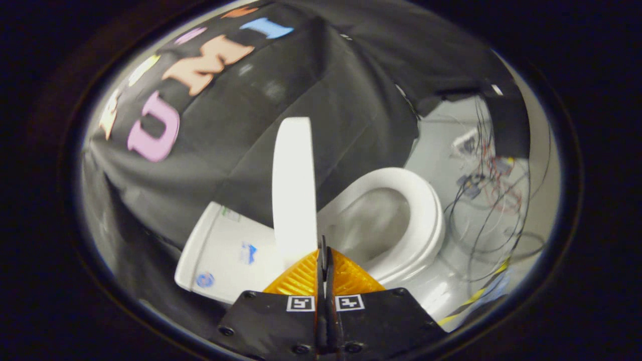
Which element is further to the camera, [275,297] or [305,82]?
[305,82]

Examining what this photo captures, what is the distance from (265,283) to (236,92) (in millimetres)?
754

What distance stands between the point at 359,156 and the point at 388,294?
2.474ft

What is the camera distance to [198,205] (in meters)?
0.543

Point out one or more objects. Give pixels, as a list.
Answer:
- toilet lid (293, 188)
- open bowl (371, 227)

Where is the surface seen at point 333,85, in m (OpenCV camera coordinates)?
(0.040, -0.558, 0.643)

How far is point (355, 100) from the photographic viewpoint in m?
0.697

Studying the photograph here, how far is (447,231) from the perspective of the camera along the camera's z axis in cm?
46.9

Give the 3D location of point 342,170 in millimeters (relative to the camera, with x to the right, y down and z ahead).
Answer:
(80, -90, 755)

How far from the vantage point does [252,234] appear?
430 mm

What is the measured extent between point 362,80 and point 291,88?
1.296ft

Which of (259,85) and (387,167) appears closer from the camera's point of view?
(259,85)

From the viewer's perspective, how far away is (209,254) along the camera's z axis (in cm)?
27.7

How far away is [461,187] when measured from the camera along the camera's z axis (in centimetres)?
51.2

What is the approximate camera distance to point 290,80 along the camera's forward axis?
561mm

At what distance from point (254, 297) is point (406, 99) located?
46.73 inches

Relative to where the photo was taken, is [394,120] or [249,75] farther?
[394,120]

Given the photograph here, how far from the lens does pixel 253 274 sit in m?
0.317
